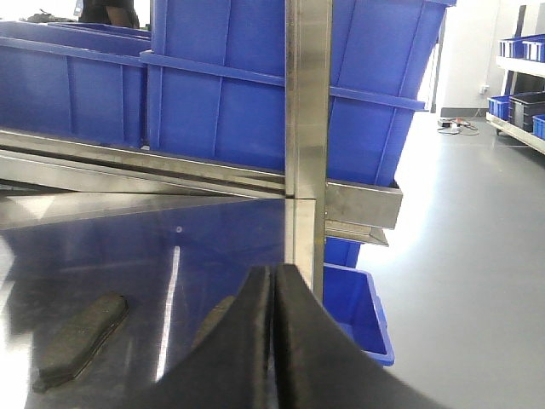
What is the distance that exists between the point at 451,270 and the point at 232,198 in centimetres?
171.1

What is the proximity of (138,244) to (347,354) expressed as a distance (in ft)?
1.579

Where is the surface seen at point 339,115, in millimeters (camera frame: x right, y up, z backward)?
(113, 127, -704)

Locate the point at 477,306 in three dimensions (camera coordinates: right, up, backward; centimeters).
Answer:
(86.7, -48.5, -178.8)

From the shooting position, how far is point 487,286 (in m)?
1.920

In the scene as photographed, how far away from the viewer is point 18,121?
2.636ft

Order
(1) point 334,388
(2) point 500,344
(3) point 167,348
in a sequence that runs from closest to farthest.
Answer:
(1) point 334,388 < (3) point 167,348 < (2) point 500,344

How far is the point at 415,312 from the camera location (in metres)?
1.753

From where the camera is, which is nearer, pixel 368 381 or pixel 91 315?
pixel 368 381

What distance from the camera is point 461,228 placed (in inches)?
96.98

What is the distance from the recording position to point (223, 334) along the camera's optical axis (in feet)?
0.269

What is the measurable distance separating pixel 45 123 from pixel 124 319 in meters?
0.558

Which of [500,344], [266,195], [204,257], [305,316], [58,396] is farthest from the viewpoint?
[500,344]

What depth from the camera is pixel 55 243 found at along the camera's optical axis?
0.523m

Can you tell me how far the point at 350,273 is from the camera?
4.524ft

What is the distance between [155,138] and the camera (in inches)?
29.55

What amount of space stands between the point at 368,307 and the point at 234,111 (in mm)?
863

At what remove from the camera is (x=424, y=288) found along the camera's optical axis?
1.906 meters

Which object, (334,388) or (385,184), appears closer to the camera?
(334,388)

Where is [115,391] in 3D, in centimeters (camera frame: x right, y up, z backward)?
(-11.5, -14.8, -31.3)

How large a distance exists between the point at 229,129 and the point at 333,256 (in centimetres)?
75.5

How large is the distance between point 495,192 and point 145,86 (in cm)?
284.8

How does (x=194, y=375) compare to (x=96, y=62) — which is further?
(x=96, y=62)
